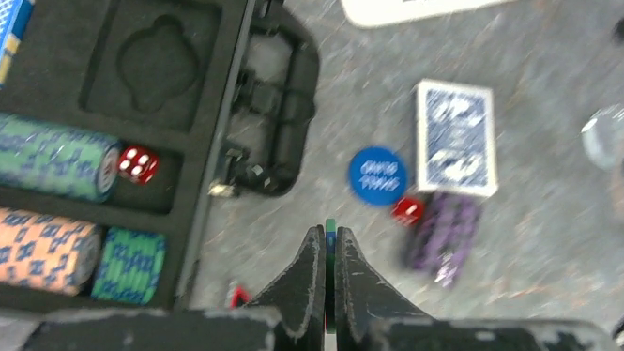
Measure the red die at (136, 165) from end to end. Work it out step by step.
Actual span ≈ 2.1 cm
Endpoints: (130, 179), (145, 148)
Span in the image = √((145 − 130)² + (179 − 148)²) = 34 px
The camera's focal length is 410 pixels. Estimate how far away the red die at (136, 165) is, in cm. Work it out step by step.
Depth = focal length × actual span ÷ span in the image = 410 × 2.1 ÷ 34 = 25.3 cm
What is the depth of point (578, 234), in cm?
35.8
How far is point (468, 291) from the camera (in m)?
0.326
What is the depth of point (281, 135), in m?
0.292
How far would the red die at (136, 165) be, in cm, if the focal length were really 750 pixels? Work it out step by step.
Depth = focal length × actual span ÷ span in the image = 750 × 2.1 ÷ 34 = 46.3 cm
